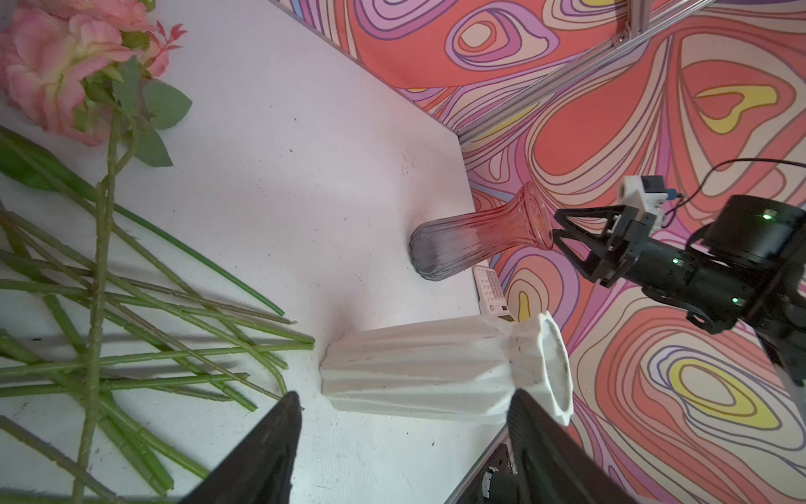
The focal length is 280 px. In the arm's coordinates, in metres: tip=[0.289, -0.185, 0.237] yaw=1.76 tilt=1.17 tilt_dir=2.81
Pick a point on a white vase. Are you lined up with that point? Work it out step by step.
White vase: at (449, 370)
Where the gripper would land if lowered straight down: (182, 404)
Gap right in the image ≈ 0.118 m
Gap up in the image ≈ 0.020 m
Image right, in the arm's axes = (cos(yaw), sin(yaw)) = (cos(1.76), sin(1.76)) = (-0.188, 0.982)
Image up, in the arm's axes = (-sin(yaw), cos(yaw)) = (-0.982, -0.188)
Move = gap right × image right + gap up × image up = 0.118 × (-0.188, 0.982) + 0.020 × (-0.982, -0.188) = (-0.042, 0.112) m
Target = tip + move = (0.289, -0.185) + (-0.042, 0.112) = (0.247, -0.073) m
Length of the move = √((-0.042)² + 0.112²) = 0.120 m
Lined up (within 0.02 m)? 0.120 ≥ 0.02, so no
